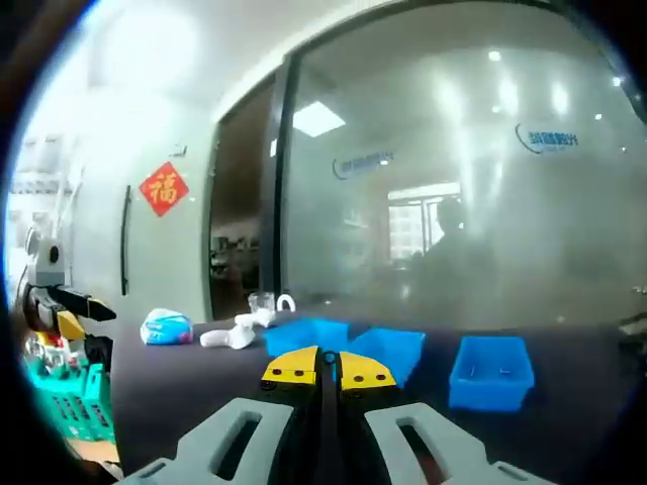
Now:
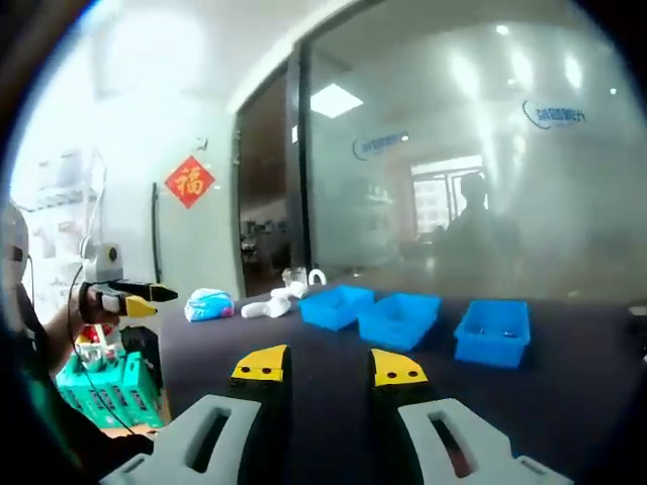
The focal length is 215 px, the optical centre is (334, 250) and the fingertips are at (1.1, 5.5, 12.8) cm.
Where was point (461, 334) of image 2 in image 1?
[456, 381]
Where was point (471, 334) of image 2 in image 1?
[468, 381]
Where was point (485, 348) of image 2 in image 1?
[485, 394]
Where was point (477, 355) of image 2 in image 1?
[476, 401]
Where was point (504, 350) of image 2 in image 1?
[506, 395]
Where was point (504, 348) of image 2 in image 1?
[506, 393]
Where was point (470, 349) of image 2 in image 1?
[467, 395]
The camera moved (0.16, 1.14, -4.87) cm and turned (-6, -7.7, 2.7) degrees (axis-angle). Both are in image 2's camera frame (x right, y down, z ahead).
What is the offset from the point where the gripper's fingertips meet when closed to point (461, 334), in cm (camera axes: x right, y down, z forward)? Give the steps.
Same point in image 1: (456, 381)
Lens distortion: too large to triangulate
Depth by eye ≈ 25.5 cm
Right of the camera ≈ 18.4 cm
Down from the camera ≈ 12.3 cm
From the fingertips = (right, down, depth) − fingertips = (18.4, 12.3, 25.5) − (1.1, 5.5, 12.8) = (17.3, 6.8, 12.7) cm
Would the fingertips close on that exact spot? no
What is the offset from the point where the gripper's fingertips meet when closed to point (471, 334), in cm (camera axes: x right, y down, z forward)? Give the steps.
Same point in image 1: (468, 381)
Lens distortion: too large to triangulate
Depth by eye ≈ 24.4 cm
Right of the camera ≈ 19.5 cm
Down from the camera ≈ 12.1 cm
From the fingertips = (right, down, depth) − fingertips = (19.5, 12.1, 24.4) − (1.1, 5.5, 12.8) = (18.4, 6.6, 11.6) cm
Would the fingertips close on that exact spot? no
